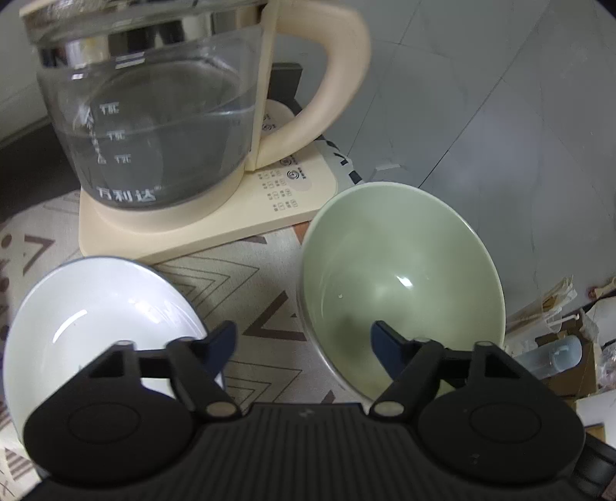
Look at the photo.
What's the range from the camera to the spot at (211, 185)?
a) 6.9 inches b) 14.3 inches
a
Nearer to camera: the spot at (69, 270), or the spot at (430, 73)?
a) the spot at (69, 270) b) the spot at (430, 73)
a
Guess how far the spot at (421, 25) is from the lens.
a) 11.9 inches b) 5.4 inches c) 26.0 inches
a
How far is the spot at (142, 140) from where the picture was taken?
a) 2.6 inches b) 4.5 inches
b
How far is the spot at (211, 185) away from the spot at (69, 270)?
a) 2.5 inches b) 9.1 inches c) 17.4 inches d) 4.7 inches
d
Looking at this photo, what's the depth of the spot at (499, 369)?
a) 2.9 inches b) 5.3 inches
a
